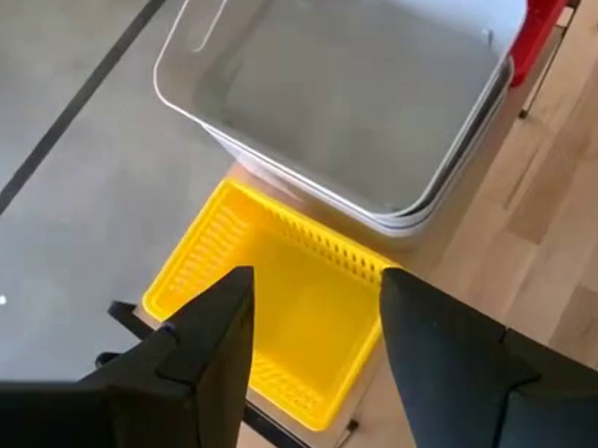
**Checking: how far is the yellow basket at (317, 270) from my camera right now? Answer in a sentence.**
The camera's distance to the yellow basket at (317, 270) comes out to 37.8 cm.

